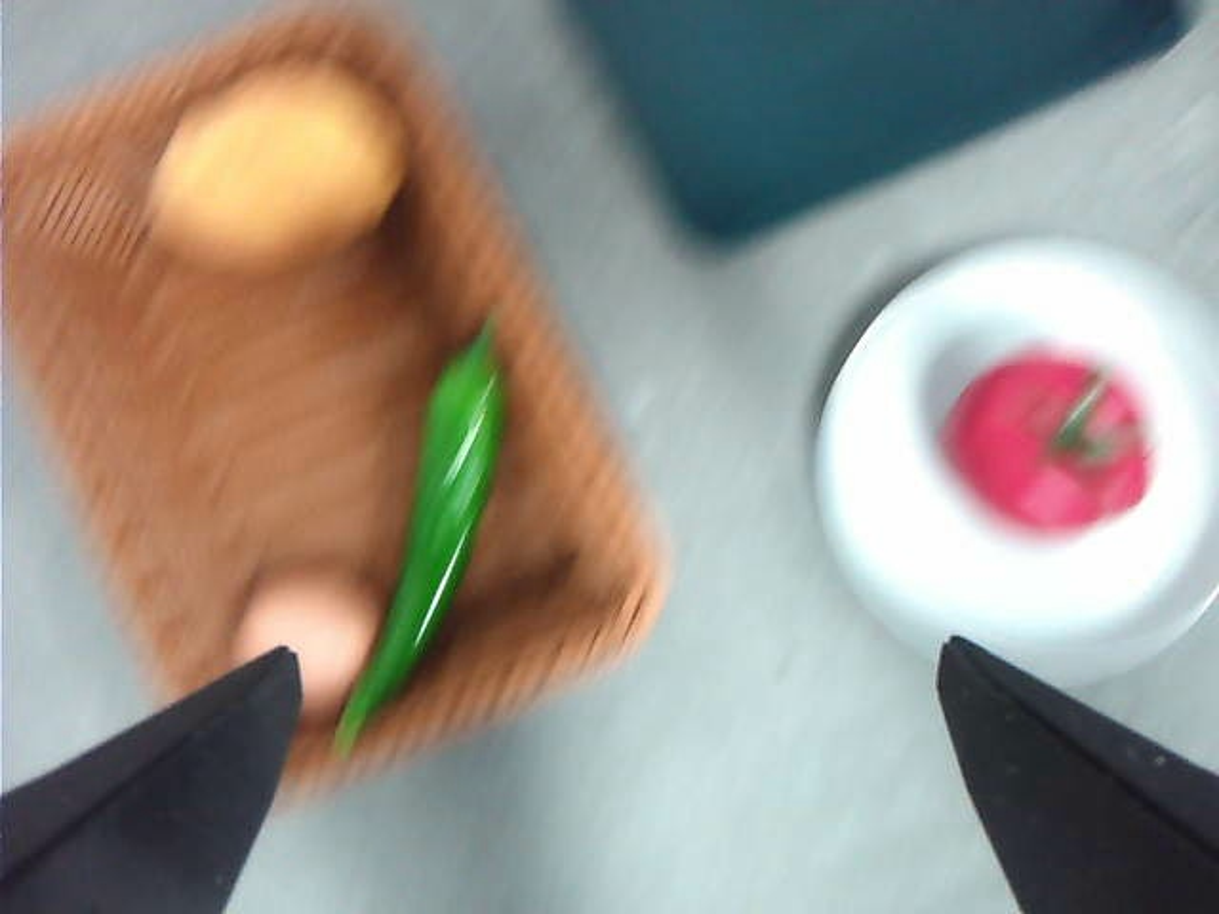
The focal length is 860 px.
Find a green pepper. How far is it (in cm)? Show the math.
Position in the image: (463, 427)
Endpoints: (388, 700), (491, 331)
Span in pixels = sqrt((491 - 388)^2 + (700 - 331)^2) = 383 px
Real span: about 15.5 cm
Distance = focal length * real span / span in pixels = 860 * 15.5 / 383 = 34.8 cm
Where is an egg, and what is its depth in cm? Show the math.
Position in the image: (319, 610)
Endpoints: (247, 604), (363, 662)
Span in pixels = sqrt((363 - 247)^2 + (662 - 604)^2) = 130 px
Real span: about 5.4 cm
Distance = focal length * real span / span in pixels = 860 * 5.4 / 130 = 35.7 cm
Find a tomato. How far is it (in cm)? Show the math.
Position in the image: (1042, 437)
Endpoints: (984, 374), (1122, 511)
Span in pixels = sqrt((1122 - 984)^2 + (511 - 374)^2) = 194 px
Real span: about 7.4 cm
Distance = focal length * real span / span in pixels = 860 * 7.4 / 194 = 32.8 cm
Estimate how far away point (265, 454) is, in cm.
39.0
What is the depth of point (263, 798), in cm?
11.2
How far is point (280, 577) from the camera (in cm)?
37.1
